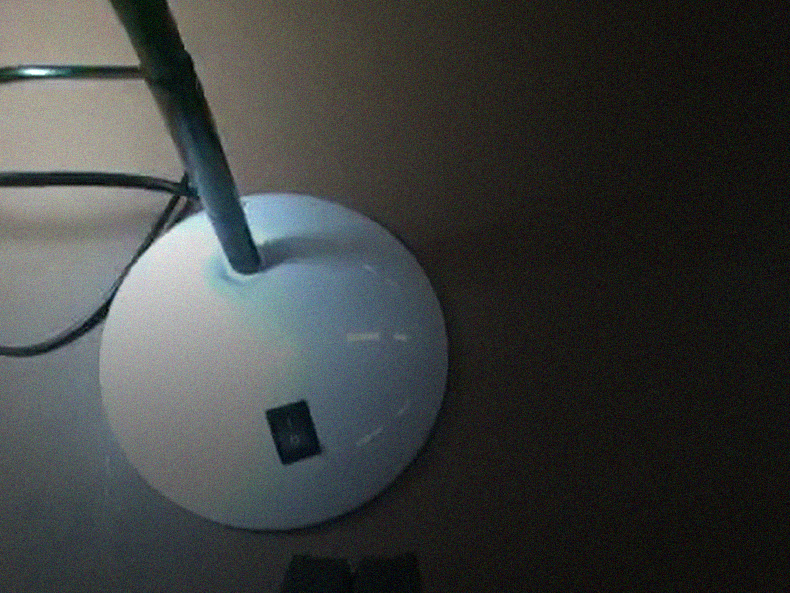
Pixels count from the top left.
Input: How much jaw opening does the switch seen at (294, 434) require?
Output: 0.6 inches.
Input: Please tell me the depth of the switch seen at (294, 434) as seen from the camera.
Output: 9.7 inches.
